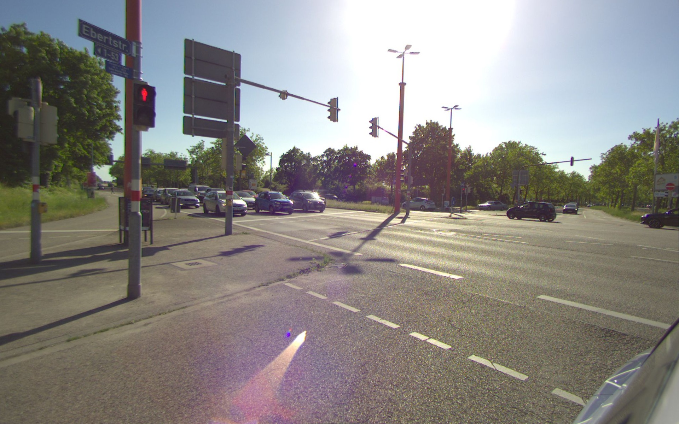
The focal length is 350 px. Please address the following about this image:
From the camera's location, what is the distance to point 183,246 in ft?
31.1

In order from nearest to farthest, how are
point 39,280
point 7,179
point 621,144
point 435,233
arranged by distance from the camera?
point 39,280 → point 435,233 → point 7,179 → point 621,144

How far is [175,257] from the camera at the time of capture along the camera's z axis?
26.4 ft

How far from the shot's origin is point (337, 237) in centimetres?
1235

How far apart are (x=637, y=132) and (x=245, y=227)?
4545 cm

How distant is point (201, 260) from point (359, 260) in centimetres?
352

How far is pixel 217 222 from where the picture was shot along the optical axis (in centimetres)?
1639

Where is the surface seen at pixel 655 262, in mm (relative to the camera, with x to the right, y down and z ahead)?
(7953, 1311, 8716)

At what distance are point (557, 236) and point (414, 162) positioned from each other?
1790 inches

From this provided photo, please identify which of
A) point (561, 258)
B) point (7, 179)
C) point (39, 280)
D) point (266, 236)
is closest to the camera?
point (39, 280)

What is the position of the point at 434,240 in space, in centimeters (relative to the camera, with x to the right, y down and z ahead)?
(344, 108, 1210)

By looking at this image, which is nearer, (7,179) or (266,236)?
(266,236)

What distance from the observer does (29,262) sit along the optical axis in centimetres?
692

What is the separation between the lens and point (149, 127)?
484cm

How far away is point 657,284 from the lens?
6533mm

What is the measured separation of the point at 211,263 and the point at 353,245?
14.9ft

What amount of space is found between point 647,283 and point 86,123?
34.4 m

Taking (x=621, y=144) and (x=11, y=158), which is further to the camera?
(x=621, y=144)

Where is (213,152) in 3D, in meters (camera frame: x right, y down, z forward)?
(-19.70, -8.67, 56.94)

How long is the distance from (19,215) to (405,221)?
18.0m

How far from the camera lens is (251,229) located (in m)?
14.1

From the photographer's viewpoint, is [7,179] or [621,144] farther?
[621,144]

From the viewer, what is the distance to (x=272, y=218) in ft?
64.4
